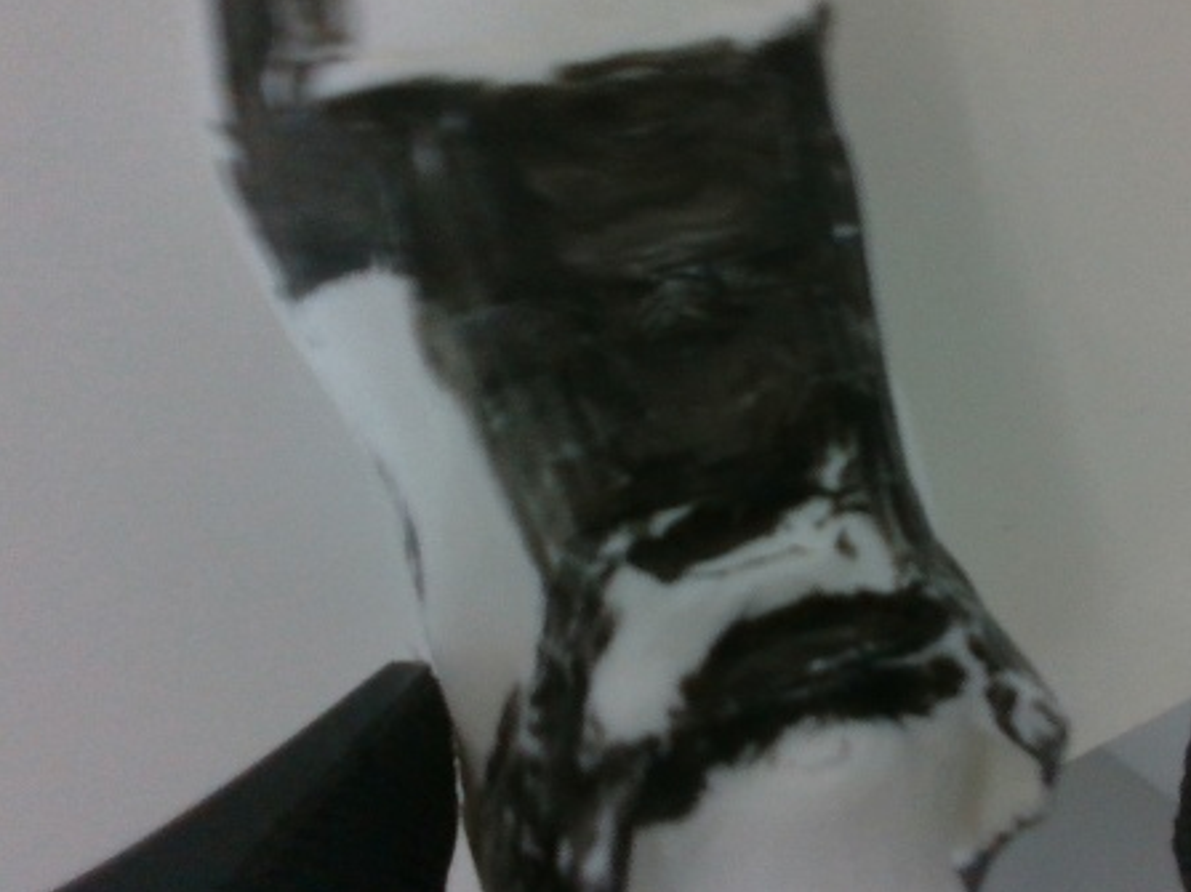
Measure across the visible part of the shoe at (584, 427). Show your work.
Real span ≈ 4.2 cm
Edges: (394, 491), (877, 330)
Span in the image = √((877 − 394)² + (491 − 330)²) = 509 px
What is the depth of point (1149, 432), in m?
0.184
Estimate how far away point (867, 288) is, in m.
0.120
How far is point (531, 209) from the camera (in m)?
0.087
